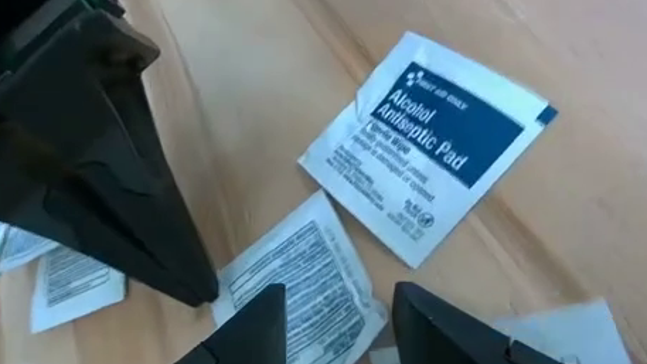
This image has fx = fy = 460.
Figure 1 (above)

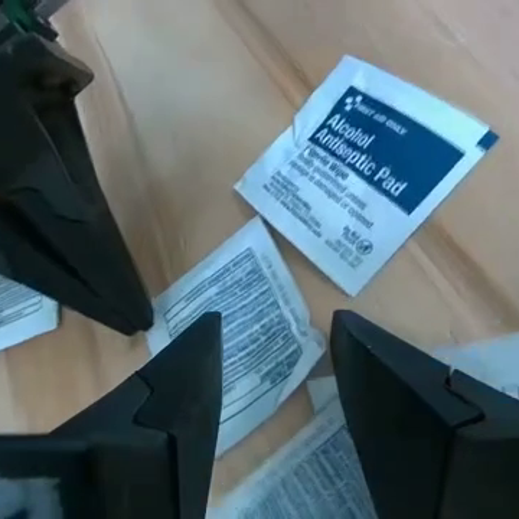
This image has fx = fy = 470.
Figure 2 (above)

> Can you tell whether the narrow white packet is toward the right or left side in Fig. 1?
Right
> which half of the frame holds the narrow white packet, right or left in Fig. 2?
Right
